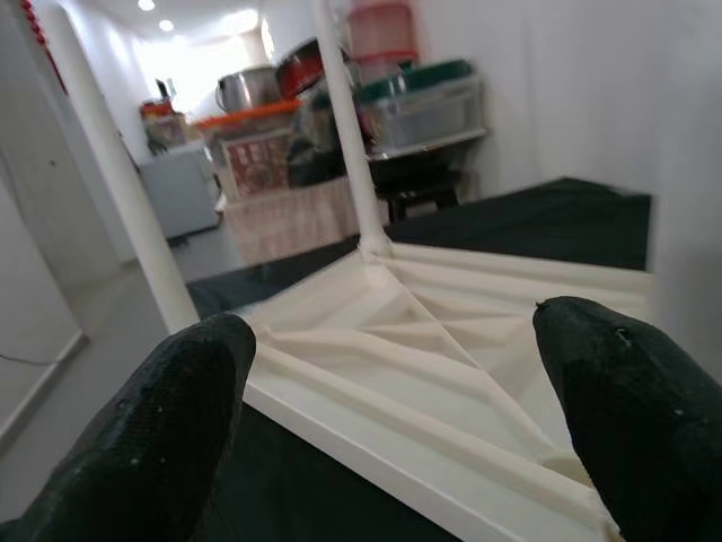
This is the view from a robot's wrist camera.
Input: Quick one: depth of the surface at column 267, row 459? Measure in mm.
Output: Around 389 millimeters
Input: Determine whether the surface at column 633, row 325 or the surface at column 239, row 274 is closer to the camera.
Output: The surface at column 633, row 325
Input: Estimate the camera's range to the surface at column 143, row 385. Measure in mm.
Output: Around 70 millimeters
Input: Based on this photo, what's the distance between the surface at column 637, row 491 and the surface at column 257, row 273? Measure in mm.
Output: Around 819 millimeters
Input: depth of the surface at column 369, row 510
Measure in mm.
Output: Around 326 millimeters
Input: Compute the depth of the surface at column 637, row 491 in camera coordinates. Measure in mm.
Output: Around 68 millimeters
Input: the depth at the surface at column 257, row 273? Measure in mm.
Output: Around 851 millimeters
